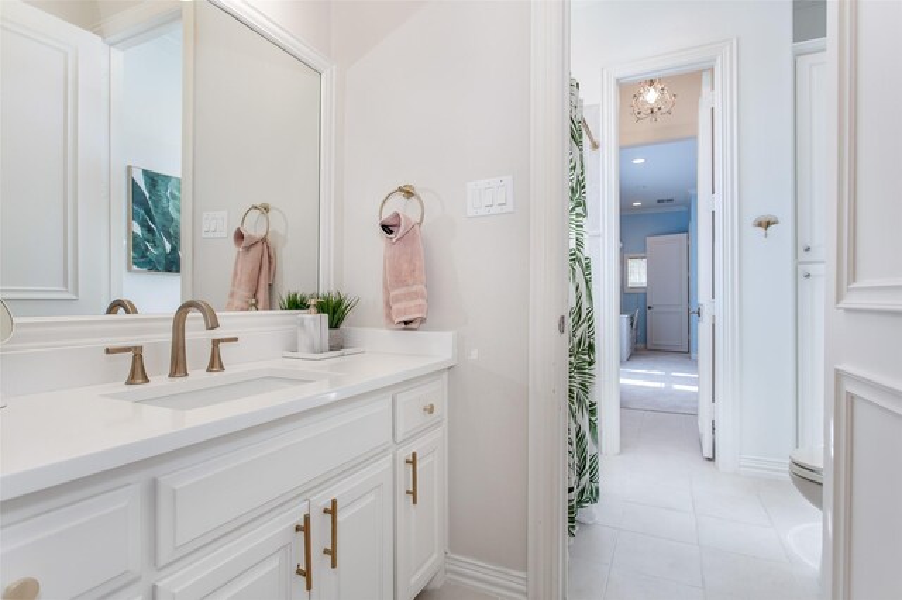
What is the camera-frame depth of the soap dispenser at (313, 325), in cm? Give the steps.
Opposite edges: (313, 298), (313, 353)
Physical span parallel to the image plane: about 19.5 cm
Span in pixels = 353 - 298 = 55 px
Focal length: about 440 px
Distance = focal length * physical span / span in pixels = 440 * 19.5 / 55 = 156.0 cm
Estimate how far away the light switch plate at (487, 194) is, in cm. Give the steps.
Opposite edges: (466, 197), (513, 197)
Physical span parallel to the image plane: about 16.3 cm
Span in pixels = 513 - 466 = 47 px
Distance = focal length * physical span / span in pixels = 440 * 16.3 / 47 = 152.6 cm
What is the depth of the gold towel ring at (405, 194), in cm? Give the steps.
Opposite edges: (378, 207), (424, 207)
Physical span parallel to the image plane: about 17.5 cm
Span in pixels = 424 - 378 = 46 px
Distance = focal length * physical span / span in pixels = 440 * 17.5 / 46 = 167.4 cm
